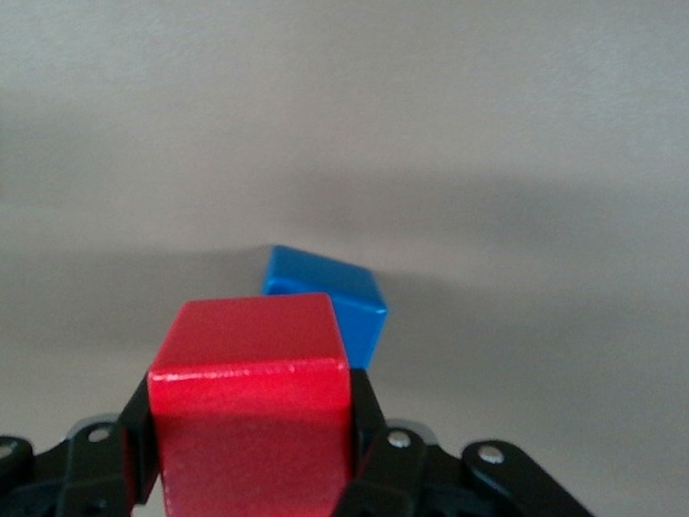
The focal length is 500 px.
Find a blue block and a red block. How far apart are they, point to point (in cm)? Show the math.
Blue block: pixel (295, 270), depth ≈ 21.7 cm
Red block: pixel (248, 380), depth ≈ 12.5 cm
Gap across the image ≈ 2.0 cm
Depth gap = 21.7 − 12.5 = 9.2 cm
Total distance = √(gap across the image² + depth gap²) = √(2.0² + 9.2²) = 9.4 cm
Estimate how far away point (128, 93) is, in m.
0.231
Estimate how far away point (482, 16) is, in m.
0.222
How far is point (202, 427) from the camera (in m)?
0.126
